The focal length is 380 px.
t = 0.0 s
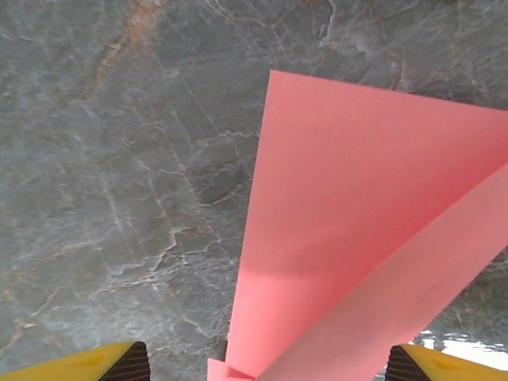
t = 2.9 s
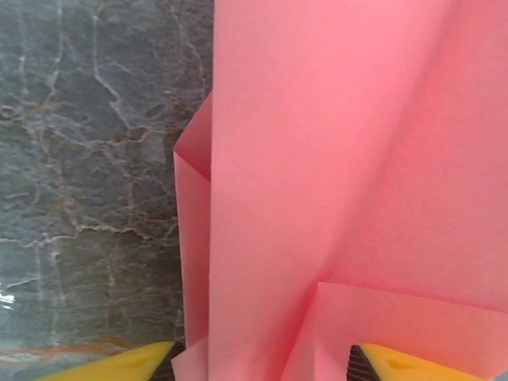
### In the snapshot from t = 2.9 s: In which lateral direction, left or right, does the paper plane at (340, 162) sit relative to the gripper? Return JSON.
{"value": "right"}

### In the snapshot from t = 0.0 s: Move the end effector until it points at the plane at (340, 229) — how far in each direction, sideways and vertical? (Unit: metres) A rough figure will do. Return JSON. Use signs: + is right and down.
{"right_m": 0.02, "down_m": -0.02}

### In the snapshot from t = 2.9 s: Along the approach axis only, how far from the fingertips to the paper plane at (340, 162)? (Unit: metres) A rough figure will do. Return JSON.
{"value_m": 0.01}

